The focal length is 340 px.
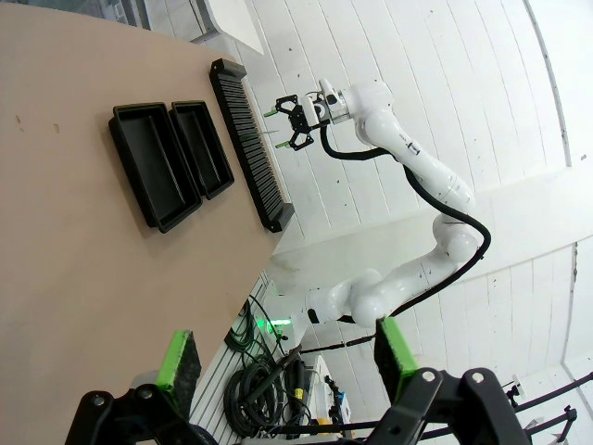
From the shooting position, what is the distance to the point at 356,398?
8.862ft

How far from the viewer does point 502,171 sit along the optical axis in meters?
1.857

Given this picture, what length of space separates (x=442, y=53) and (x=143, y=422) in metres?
2.141

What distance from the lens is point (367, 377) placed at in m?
2.594

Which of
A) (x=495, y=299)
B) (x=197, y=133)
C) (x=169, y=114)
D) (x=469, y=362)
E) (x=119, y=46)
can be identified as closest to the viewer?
(x=119, y=46)

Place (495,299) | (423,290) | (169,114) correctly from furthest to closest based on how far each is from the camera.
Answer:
(495,299) → (423,290) → (169,114)

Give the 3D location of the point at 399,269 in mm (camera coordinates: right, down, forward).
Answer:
(308, 126, 963)

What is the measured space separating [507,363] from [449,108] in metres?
2.202

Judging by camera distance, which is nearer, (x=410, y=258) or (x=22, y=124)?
(x=22, y=124)

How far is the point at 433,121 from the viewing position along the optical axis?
1.834 meters

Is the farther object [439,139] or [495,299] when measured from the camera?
[495,299]

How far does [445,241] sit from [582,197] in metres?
1.830

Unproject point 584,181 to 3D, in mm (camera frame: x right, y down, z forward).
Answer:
(2019, -322, 1707)

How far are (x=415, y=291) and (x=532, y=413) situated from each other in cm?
230.5

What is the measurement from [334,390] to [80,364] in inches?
46.92

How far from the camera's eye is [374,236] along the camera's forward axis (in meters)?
2.061

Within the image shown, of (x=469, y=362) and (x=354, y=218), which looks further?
(x=469, y=362)

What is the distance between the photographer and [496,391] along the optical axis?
3.28 inches

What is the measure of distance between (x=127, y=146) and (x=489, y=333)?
2.758 meters

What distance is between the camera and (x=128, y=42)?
0.466m

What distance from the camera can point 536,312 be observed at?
215.3 centimetres

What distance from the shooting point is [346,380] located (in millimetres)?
2635

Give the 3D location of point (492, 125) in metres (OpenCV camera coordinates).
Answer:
(1.220, -0.632, 1.773)
